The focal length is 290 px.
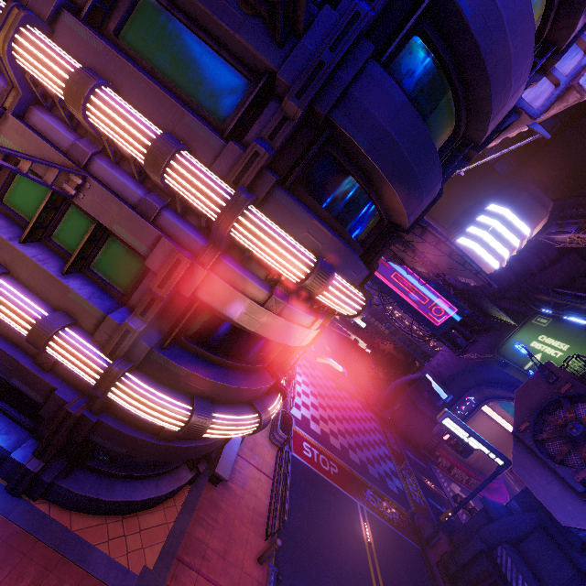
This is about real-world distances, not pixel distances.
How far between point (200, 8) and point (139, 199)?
3.91 metres

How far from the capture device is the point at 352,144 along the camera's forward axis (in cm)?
614

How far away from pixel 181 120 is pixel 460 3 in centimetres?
579

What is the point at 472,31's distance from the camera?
577 centimetres

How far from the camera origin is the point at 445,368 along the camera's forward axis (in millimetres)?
33219

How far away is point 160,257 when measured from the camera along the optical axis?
6.38 metres

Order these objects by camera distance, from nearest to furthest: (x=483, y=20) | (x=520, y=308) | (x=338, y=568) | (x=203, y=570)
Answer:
(x=483, y=20) → (x=203, y=570) → (x=338, y=568) → (x=520, y=308)

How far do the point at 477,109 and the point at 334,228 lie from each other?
4.54 m

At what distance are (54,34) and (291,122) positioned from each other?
5.05m

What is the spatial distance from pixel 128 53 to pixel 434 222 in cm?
6318

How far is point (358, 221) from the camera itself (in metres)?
7.84

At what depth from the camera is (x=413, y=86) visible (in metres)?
6.60

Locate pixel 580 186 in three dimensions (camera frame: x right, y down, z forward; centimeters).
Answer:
(6754, -2510, 6894)

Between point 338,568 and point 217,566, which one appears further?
point 338,568

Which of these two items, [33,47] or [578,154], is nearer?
[33,47]

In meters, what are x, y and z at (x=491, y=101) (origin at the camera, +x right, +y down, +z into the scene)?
(4.62, -4.47, 6.83)

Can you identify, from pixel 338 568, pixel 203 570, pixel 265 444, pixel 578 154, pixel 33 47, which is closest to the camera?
pixel 33 47

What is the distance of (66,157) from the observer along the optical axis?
6.32 metres

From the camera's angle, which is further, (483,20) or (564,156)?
(564,156)

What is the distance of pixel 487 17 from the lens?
5.74 metres

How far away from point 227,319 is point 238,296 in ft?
3.38

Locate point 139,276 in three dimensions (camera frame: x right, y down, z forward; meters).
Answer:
(-3.74, -0.41, 7.15)

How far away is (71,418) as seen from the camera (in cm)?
696
